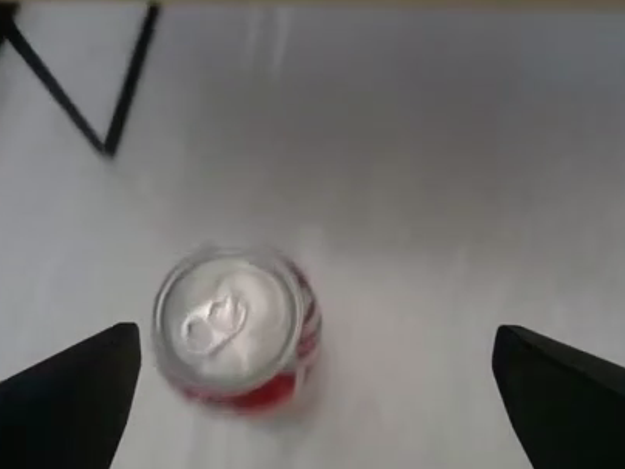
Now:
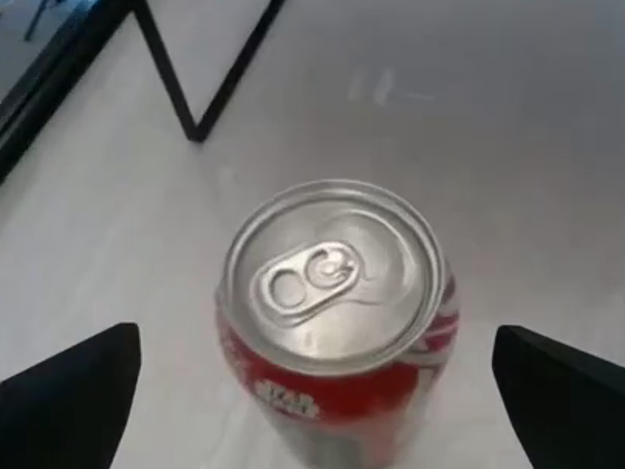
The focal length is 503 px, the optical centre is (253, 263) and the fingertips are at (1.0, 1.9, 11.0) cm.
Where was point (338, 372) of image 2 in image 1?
[244, 386]
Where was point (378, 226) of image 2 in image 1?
[255, 279]
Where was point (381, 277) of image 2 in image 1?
[260, 317]
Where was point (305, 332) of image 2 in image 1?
[217, 361]
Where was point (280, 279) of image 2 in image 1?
[193, 327]
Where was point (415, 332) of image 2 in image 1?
[289, 349]
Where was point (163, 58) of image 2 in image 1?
[49, 79]
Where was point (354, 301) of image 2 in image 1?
[246, 336]
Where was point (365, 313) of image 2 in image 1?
[254, 342]
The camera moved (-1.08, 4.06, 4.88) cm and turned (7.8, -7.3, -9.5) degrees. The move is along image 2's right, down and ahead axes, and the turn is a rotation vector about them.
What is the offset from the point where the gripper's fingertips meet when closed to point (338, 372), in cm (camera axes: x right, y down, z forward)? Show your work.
Same point in image 1: (244, 386)
Lens distortion: small
With the camera's turn undone = (244, 386) rotated by (-7.8, 7.3, 9.5) degrees = (282, 464)
Shift in y = 464 − 372 = 92 px
Pixels from centre = 464 − 263 = 201 px
Depth = (focal length × move down − pixels from centre × move ahead) / shift = (503 × 4.06 − 201 × 4.88) / 92 = (2042.18 − 980.88) / 92 = 1061.3 / 92 = 11.5 cm
Right of the camera = (x − centre x) × depth / focal length = (338 − 253) × 11.5 / 503 = 1.9 cm
Down from the camera = (y − centre y) × depth / focal length = (372 − 263) × 11.5 / 503 = 2.5 cm
From the fingertips = (right, down, depth) − fingertips = (1.9, 2.5, 11.5) − (1.0, 1.9, 11.0) = (0.9, 0.6, 0.5) cm
Is that point where the fingertips would close? yes
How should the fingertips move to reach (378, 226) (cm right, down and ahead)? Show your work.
Same point in image 1: (255, 279)
Lens distortion: small
With the camera's turn undone = (255, 279) rotated by (-7.8, 7.3, 9.5) degrees = (311, 354)
Shift in y = 354 − 226 = 128 px
Pixels from centre = 354 − 263 = 91 px
Depth = (focal length × move down − pixels from centre × move ahead) / shift = (503 × 4.06 − 91 × 4.88) / 128 = (2042.18 − 444.08) / 128 = 1598.1 / 128 = 12.5 cm
Right of the camera = (x − centre x) × depth / focal length = (378 − 253) × 12.5 / 503 = 3.1 cm
Down from the camera = (y − centre y) × depth / focal length = (226 − 263) × 12.5 / 503 = -0.9 cm
From the fingertips = (right, down, depth) − fingertips = (3.1, -0.9, 12.5) − (1.0, 1.9, 11.0) = (2.1, -2.8, 1.5) cm
Is that point where the fingertips would close? no
